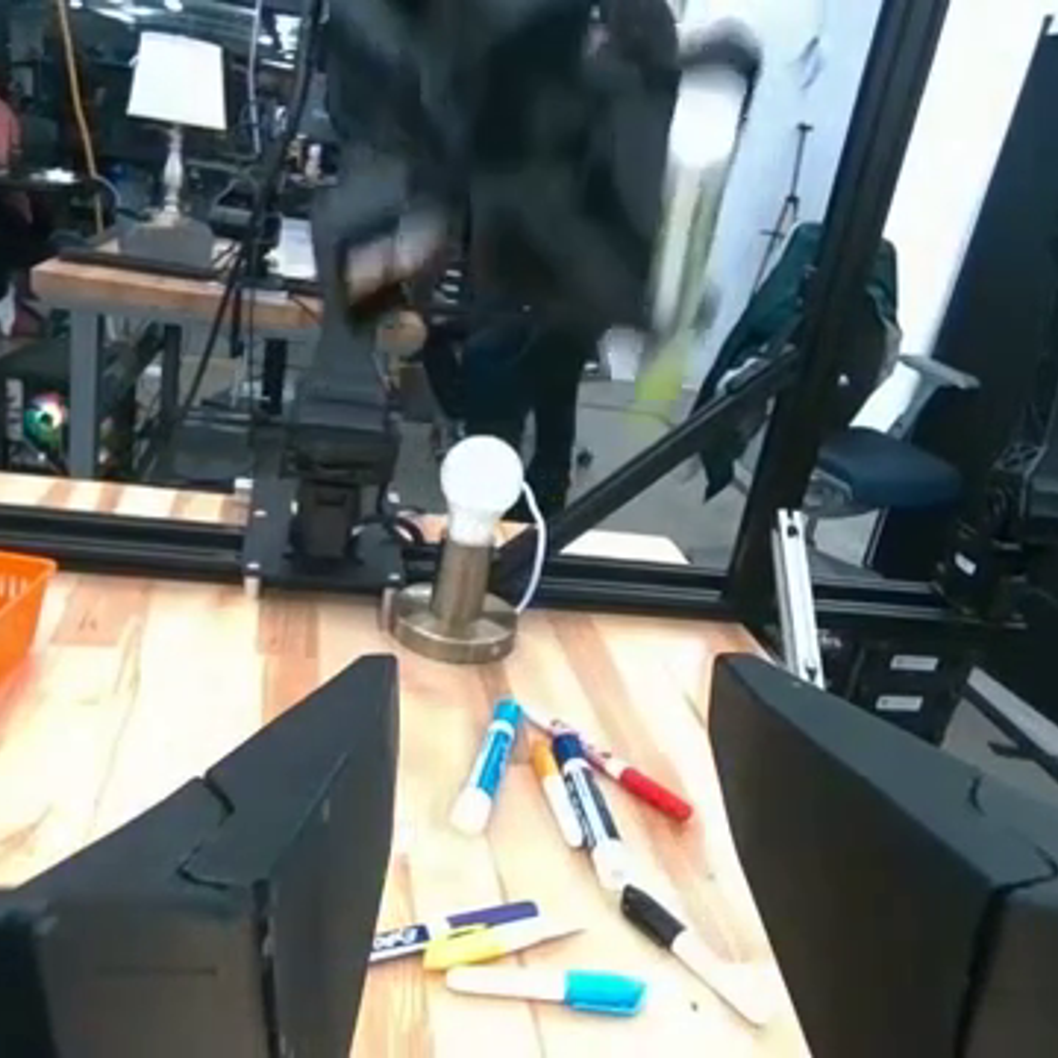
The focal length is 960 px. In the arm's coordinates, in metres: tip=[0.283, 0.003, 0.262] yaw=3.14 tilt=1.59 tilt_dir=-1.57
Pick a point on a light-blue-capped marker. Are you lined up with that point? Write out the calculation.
Light-blue-capped marker: at (598, 994)
Spot straight below the gripper: below the image
Gap right in the image ≈ 0.070 m
Gap up in the image ≈ 0.227 m
Image right, in the arm's axes = (cos(yaw), sin(yaw)) = (cos(3.14), sin(3.14)) = (-1.000, 0.002)
Image up, in the arm's axes = (-sin(yaw), cos(yaw)) = (-0.002, -1.000)
Move = gap right × image right + gap up × image up = 0.070 × (-1.000, 0.002) + 0.227 × (-0.002, -1.000) = (-0.070, -0.227) m
Goal = tip + move = (0.283, 0.003) + (-0.070, -0.227) = (0.213, -0.224) m
Length of the move = √((-0.070)² + (-0.227)²) = 0.238 m
Lined up (within 0.02 m)? 0.238 ≥ 0.02, so no
